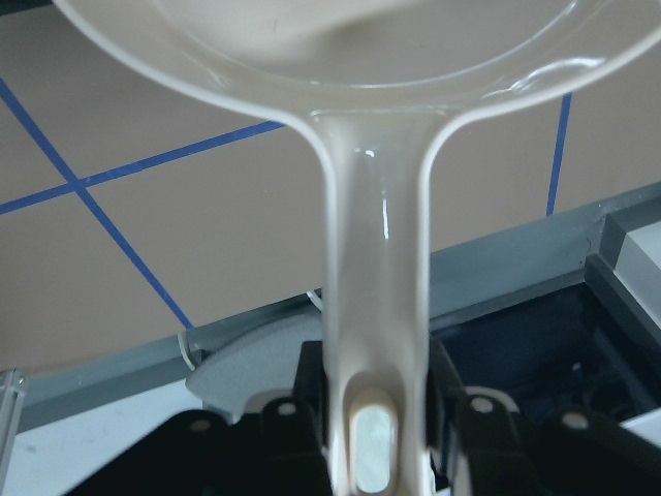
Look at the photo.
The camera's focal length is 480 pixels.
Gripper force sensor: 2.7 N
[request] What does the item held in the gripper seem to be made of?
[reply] Glossy plastic, by the look of it
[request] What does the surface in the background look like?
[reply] It's a plain surface divided into large squares by a grid of lines, like tiling.
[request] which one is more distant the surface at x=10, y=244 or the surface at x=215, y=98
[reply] the surface at x=10, y=244
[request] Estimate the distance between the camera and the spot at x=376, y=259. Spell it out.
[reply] fourteen centimetres
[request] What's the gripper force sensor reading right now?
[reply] The gripper force sensor reads 2.7 N.
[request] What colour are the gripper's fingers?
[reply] The gripper's fingers are black.
